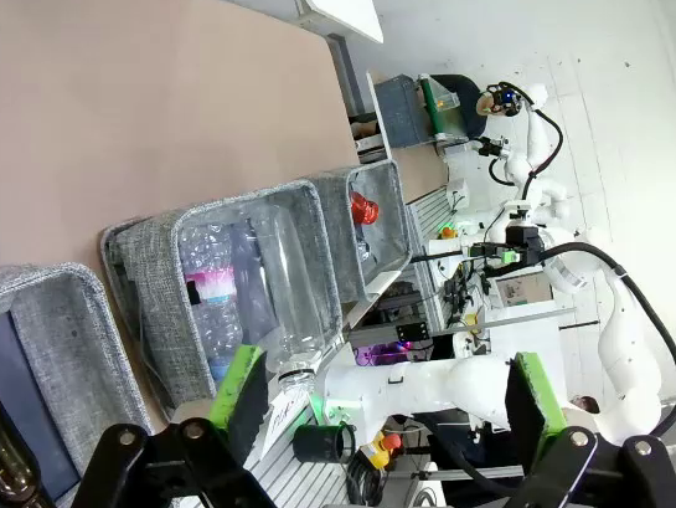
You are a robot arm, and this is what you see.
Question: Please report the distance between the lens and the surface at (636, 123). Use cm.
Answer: 264.1

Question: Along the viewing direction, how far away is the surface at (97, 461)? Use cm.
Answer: 8.6

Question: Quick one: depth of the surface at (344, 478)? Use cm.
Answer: 97.5

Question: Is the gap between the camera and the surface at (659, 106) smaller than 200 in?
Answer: Yes

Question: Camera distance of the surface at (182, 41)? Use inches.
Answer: 21.5

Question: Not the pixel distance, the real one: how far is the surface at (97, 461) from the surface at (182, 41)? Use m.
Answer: 0.591

